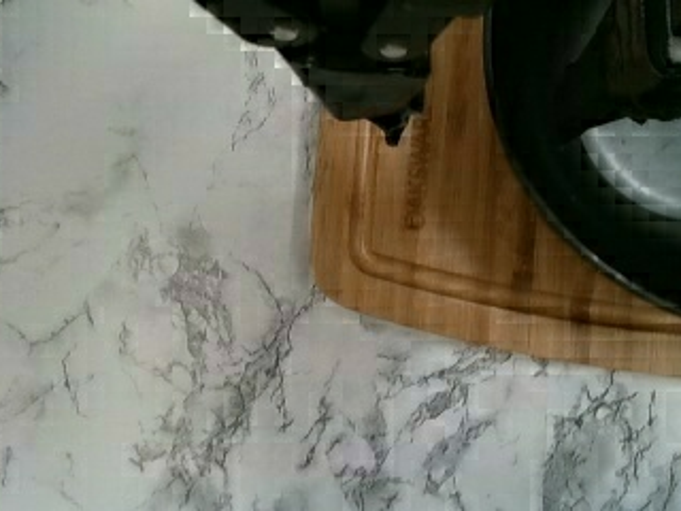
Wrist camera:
Q1. How far apart, point to point, are the point at [175, 60] and the point at [288, 414], in cm? Format: JSON
A1. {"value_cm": 16.0}

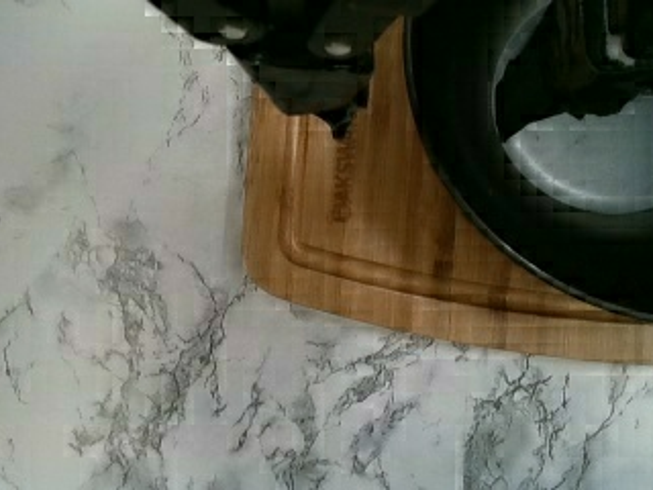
Q2. How far apart, point to point, are the point at [70, 223] and the point at [115, 223], in cm? Format: JSON
A2. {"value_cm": 2.1}

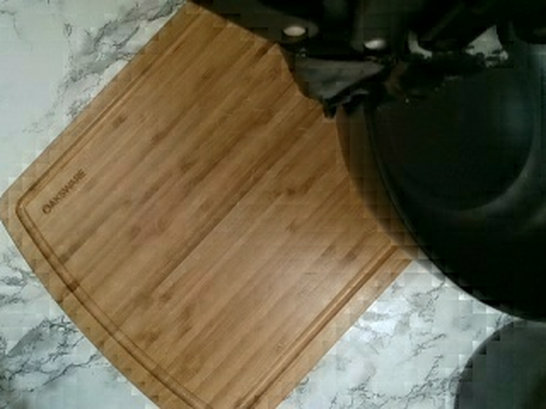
Q3. How far apart, point to point, are the point at [108, 94] and the point at [12, 157], in cm? Format: JSON
A3. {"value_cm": 11.1}

